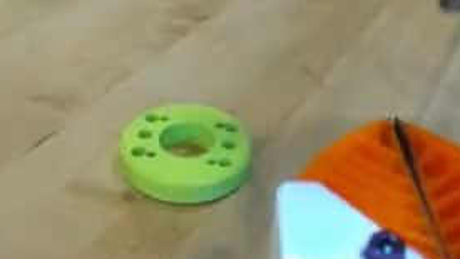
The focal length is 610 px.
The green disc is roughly 87 mm across.
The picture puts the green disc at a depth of 442 mm.
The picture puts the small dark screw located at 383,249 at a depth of 137 mm.
